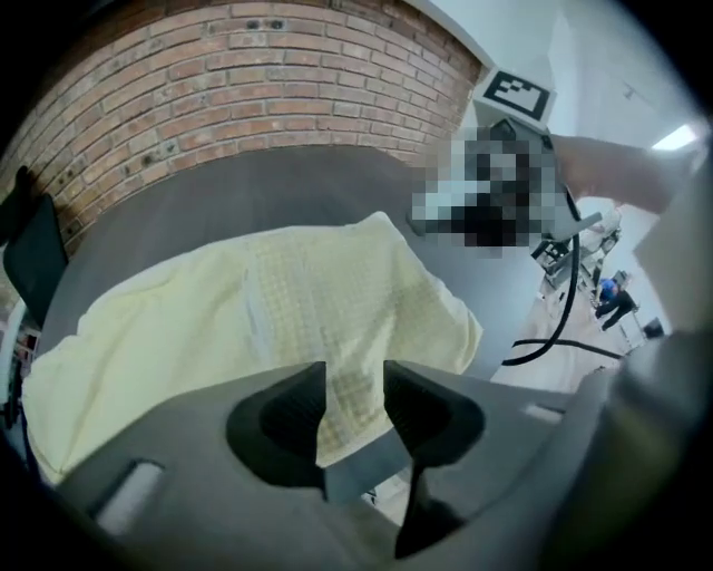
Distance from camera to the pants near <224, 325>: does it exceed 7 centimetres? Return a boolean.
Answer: True
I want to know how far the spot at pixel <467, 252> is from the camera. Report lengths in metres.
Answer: 0.251
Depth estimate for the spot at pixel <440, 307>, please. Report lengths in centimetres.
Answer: 16.9
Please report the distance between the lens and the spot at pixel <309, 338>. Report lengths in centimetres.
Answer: 13.6
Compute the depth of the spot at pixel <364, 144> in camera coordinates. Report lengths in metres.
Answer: 0.636
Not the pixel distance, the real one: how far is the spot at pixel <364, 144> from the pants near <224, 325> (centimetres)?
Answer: 84.2
